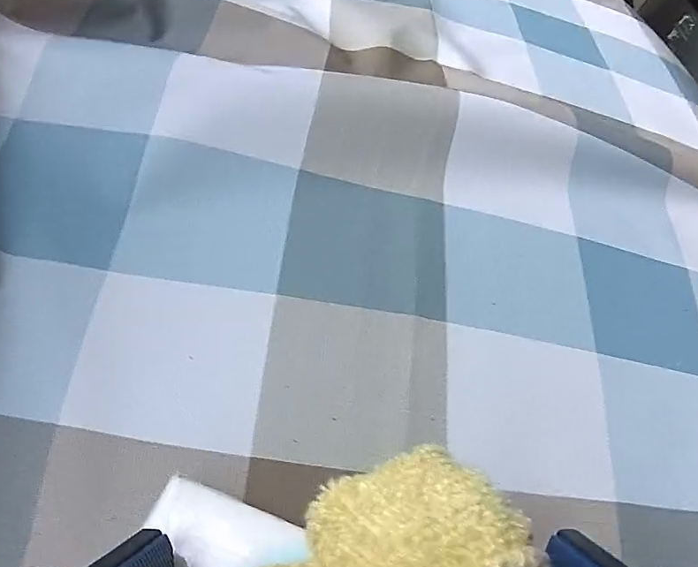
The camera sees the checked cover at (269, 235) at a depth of 253mm.
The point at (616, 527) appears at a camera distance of 202mm.
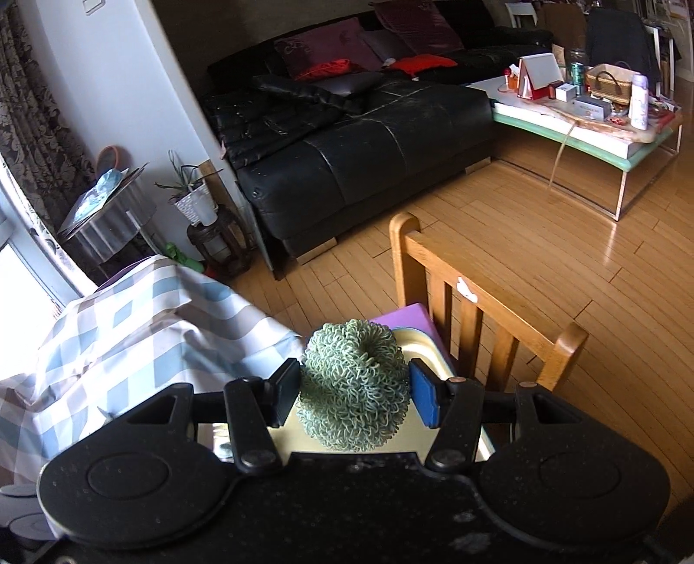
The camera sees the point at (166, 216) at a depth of 1089mm.
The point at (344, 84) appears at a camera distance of 1226mm.
